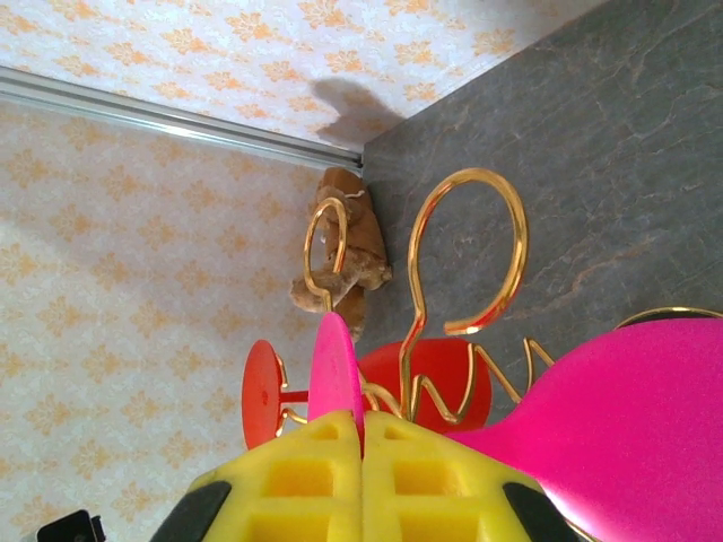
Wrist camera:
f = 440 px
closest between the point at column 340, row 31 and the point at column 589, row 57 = point at column 589, row 57
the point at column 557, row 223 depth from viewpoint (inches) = 18.0
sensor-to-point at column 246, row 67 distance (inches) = 23.5
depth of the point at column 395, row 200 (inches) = 28.8
